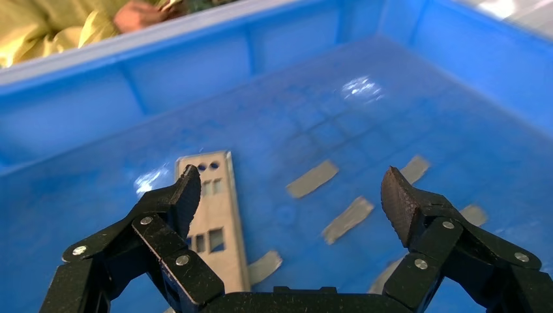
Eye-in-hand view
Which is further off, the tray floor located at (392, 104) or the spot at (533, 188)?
tray floor located at (392, 104)
